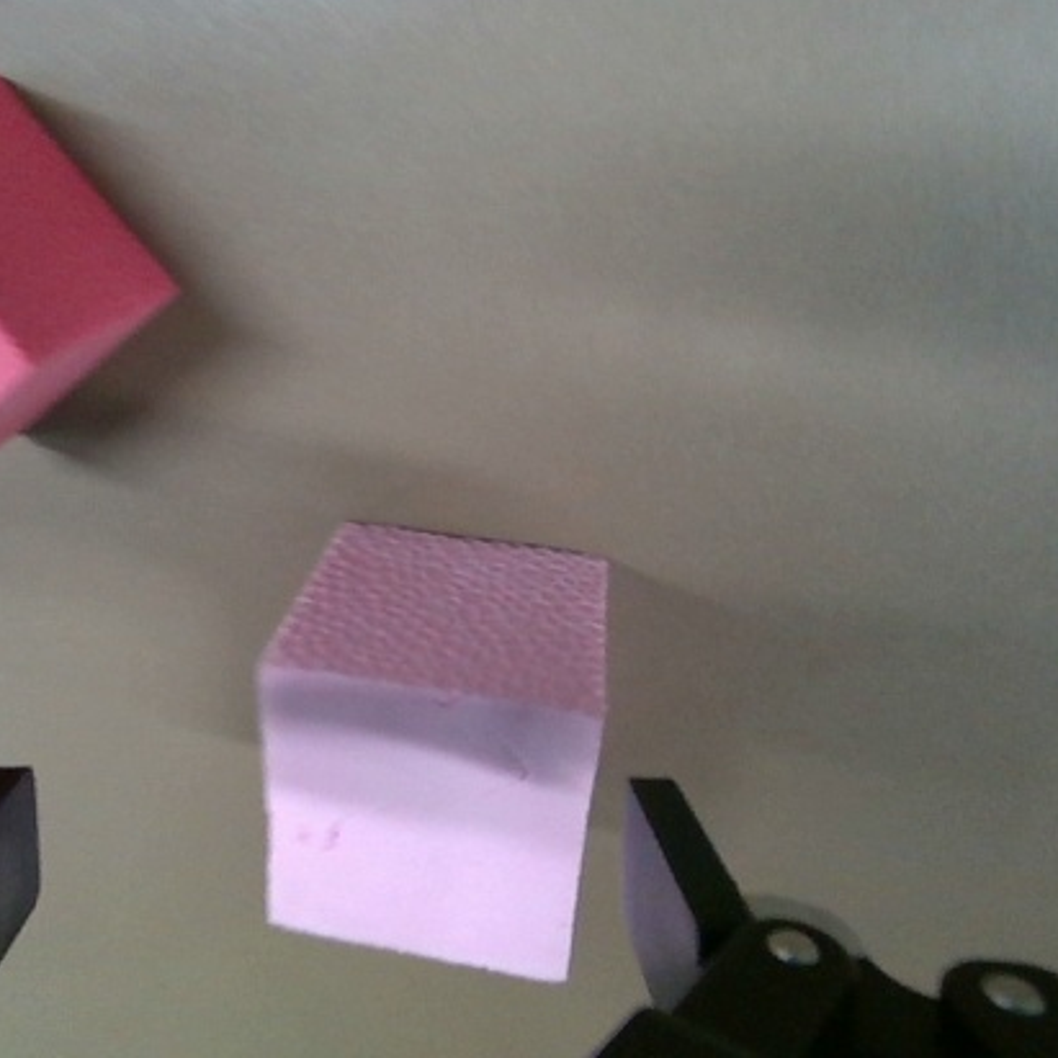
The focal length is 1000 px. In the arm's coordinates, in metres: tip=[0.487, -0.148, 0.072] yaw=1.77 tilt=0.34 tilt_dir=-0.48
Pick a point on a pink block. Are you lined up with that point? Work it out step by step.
Pink block: pixel (438, 788)
Going straight down, the gripper lands at: (357, 764)
Gap right in the image ≈ 0.015 m
Gap up in the image ≈ -0.004 m
Image right, in the arm's axes = (cos(yaw), sin(yaw)) = (cos(1.77), sin(1.77)) = (-0.198, 0.980)
Image up, in the arm's axes = (-sin(yaw), cos(yaw)) = (-0.980, -0.198)
Move = gap right × image right + gap up × image up = 0.015 × (-0.198, 0.980) + (-0.004) × (-0.980, -0.198) = (0.001, 0.015) m
New position = tip + move = (0.487, -0.148) + (0.001, 0.015) = (0.488, -0.133) m
Length of the move = √(0.001² + 0.015²) = 0.015 m
Lined up (within 0.02 m)? 0.015 < 0.02, so yes
